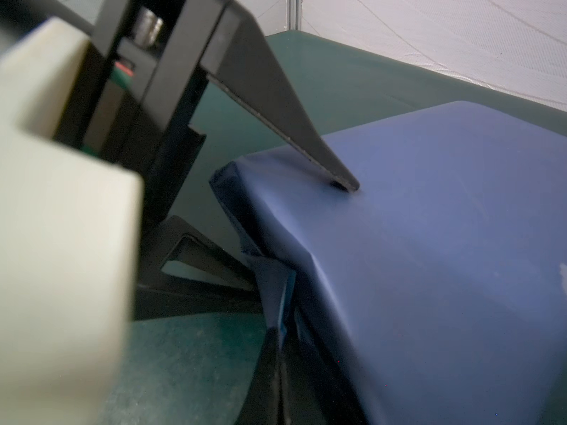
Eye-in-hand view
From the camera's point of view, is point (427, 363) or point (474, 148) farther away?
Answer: Point (474, 148)
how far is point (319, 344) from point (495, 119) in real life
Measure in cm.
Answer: Approximately 19.6 cm
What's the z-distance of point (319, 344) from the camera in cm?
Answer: Approximately 8.6 cm
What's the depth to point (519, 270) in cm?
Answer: Approximately 9.3 cm
